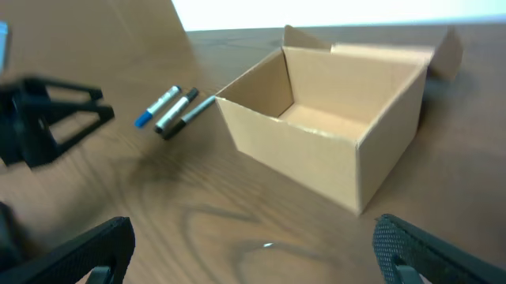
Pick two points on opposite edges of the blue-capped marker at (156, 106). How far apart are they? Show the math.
Actual size ≈ 13.5 cm
Edge pixels: (135, 126), (179, 87)
Apparent size = √((179 − 135)² + (126 − 87)²) = 59 px
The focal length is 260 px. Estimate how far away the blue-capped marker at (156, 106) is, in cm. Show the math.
Depth = focal length × actual size ÷ apparent size = 260 × 13.5 ÷ 59 = 59.5 cm
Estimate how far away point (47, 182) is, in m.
0.48
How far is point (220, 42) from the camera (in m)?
0.78
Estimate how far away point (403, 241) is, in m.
0.08
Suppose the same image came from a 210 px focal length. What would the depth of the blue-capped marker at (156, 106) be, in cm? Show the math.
Depth = focal length × actual size ÷ apparent size = 210 × 13.5 ÷ 59 = 48.1 cm
